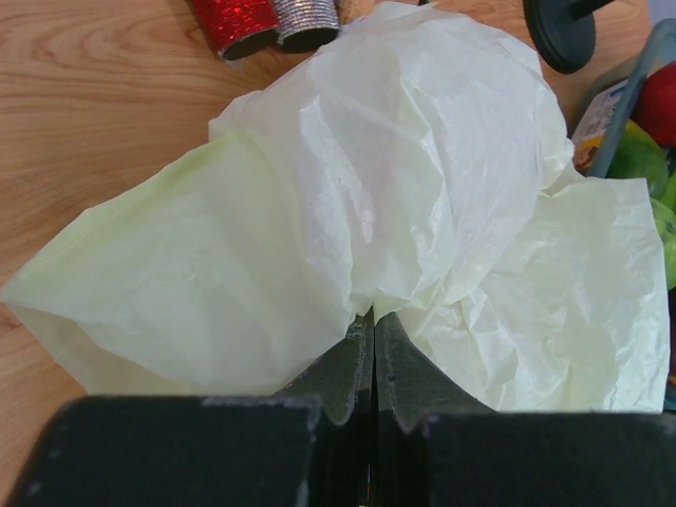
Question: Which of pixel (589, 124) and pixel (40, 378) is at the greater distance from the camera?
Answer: Pixel (589, 124)

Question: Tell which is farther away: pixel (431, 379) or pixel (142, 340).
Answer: Pixel (142, 340)

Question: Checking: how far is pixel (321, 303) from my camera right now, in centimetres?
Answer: 12.8 cm

